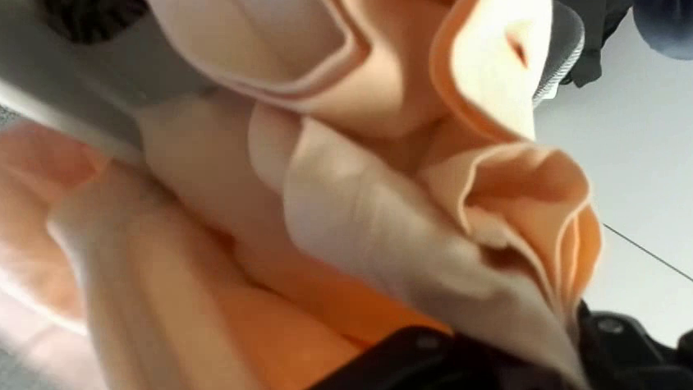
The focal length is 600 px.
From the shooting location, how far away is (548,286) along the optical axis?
0.412 ft

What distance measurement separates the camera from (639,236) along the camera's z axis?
1.575 m

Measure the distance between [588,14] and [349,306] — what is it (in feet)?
5.908

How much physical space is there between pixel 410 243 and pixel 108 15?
0.734 ft

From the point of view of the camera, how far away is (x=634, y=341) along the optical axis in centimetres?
11.5

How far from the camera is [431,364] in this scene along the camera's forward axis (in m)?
0.112

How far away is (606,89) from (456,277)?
6.193ft

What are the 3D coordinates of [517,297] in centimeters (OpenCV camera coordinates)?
(3.5, 2.1, 11.9)

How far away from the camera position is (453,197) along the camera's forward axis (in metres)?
0.129

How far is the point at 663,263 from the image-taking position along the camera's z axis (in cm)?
151.5

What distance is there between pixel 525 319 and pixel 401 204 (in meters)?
0.036

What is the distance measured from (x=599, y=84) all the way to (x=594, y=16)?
216 mm

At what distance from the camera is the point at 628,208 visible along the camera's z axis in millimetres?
1622

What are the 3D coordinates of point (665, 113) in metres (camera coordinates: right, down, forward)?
(0.936, -0.241, 1.685)

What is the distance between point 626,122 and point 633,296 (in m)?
0.539

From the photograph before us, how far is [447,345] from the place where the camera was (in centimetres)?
12.0

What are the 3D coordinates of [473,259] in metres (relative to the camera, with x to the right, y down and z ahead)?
(0.027, 0.013, 0.123)

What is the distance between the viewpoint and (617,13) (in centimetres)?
181.8
